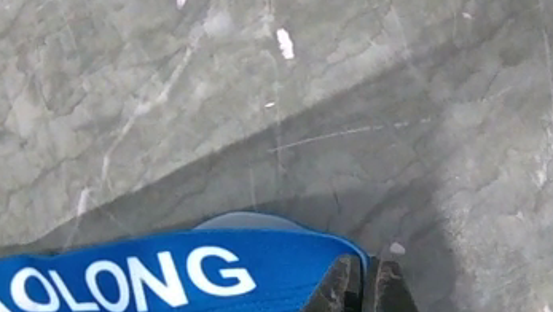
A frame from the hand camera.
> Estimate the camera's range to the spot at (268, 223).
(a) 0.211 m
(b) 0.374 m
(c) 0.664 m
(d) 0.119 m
(a) 0.211 m
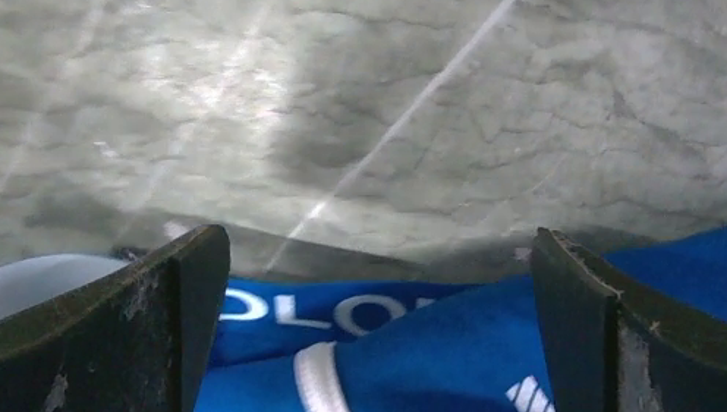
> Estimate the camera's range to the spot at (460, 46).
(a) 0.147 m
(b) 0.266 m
(a) 0.147 m
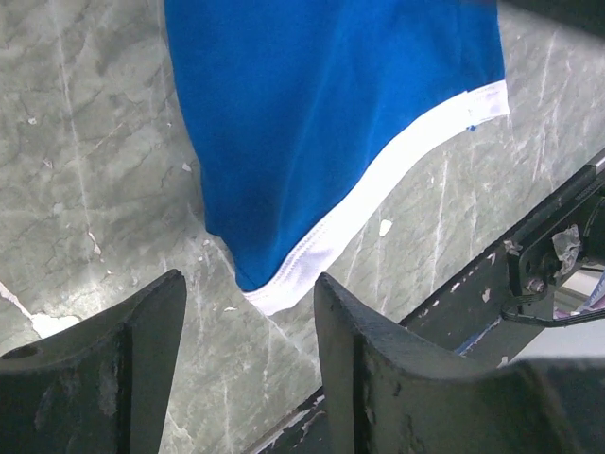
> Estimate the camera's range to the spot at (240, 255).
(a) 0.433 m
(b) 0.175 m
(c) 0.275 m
(b) 0.175 m
